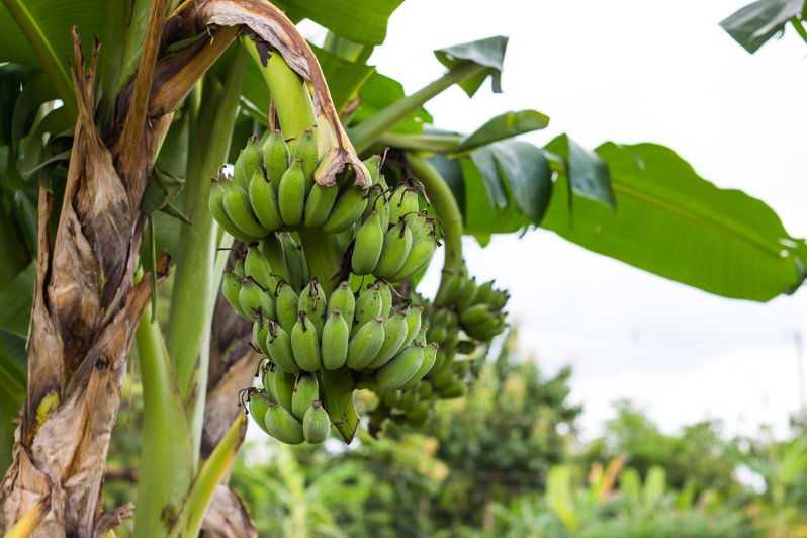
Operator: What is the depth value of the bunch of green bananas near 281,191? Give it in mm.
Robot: around 1988 millimetres
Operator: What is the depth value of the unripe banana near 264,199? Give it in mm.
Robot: around 2022 millimetres
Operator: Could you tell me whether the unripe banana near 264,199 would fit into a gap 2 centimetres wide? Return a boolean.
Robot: false
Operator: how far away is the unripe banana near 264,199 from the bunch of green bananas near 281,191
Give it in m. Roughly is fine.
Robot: around 0.05 metres
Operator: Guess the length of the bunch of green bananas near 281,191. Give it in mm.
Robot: around 247 millimetres
